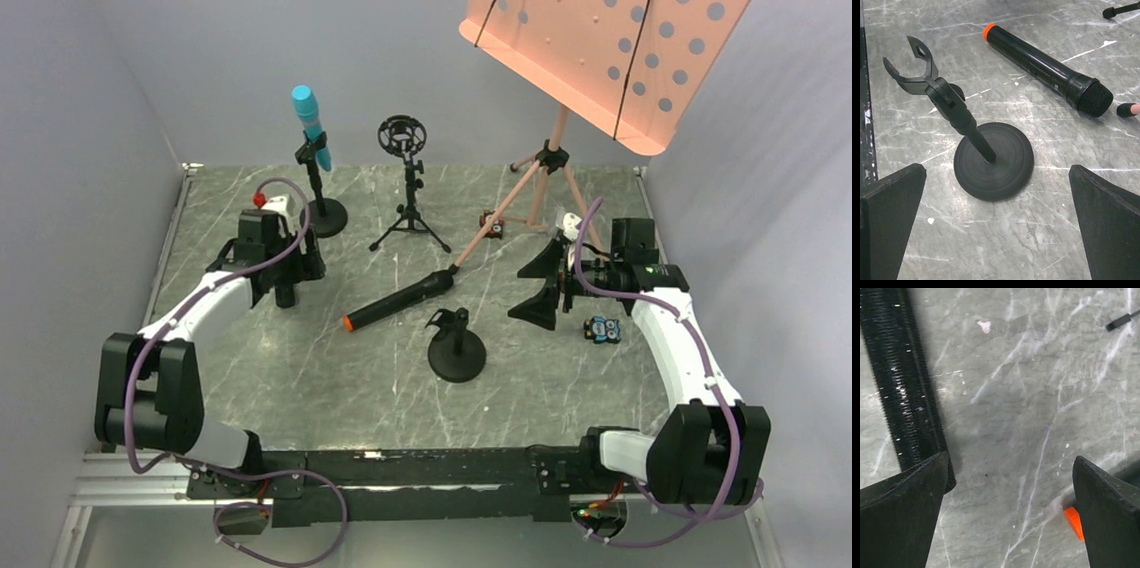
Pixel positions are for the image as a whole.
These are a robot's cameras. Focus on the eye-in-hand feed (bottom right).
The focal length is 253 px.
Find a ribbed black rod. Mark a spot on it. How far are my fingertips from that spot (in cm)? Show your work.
Where the fingertips would meet: pixel (1010, 459), depth ≈ 14.9 cm
Ribbed black rod: pixel (899, 375), depth ≈ 17.9 cm
Ahead = object depth − fingertip depth = 17.9 − 14.9 = 3.0 cm
Right of the fingertips ≈ -8.0 cm
Down from the fingertips ≈ -5.6 cm
Straight-line distance = √(ahead² + right² + down²) = √(3.0² + (-8.0)² + (-5.6)²) = 10.2 cm
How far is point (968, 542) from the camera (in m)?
0.238
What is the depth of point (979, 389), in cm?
22.7
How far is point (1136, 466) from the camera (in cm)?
27.2
